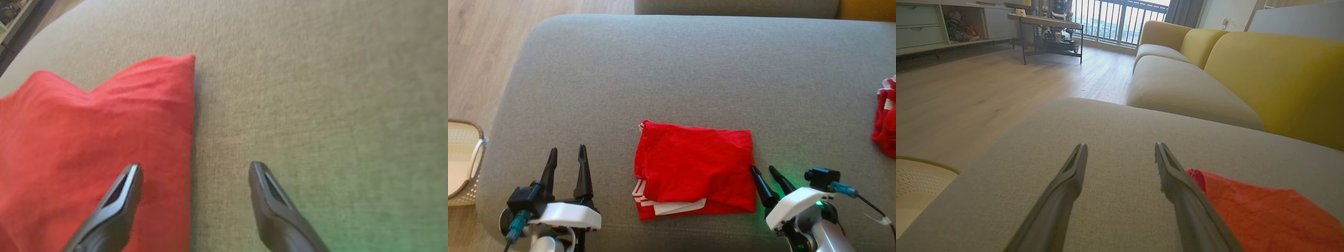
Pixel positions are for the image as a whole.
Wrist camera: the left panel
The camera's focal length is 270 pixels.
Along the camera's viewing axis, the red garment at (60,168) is 0.11 m out.
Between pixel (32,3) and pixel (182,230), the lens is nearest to pixel (182,230).
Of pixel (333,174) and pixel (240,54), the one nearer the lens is pixel (333,174).
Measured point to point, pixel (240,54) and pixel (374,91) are 0.07 m apart.
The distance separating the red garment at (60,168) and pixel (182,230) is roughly 0.06 m.
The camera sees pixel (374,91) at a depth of 0.11 m.
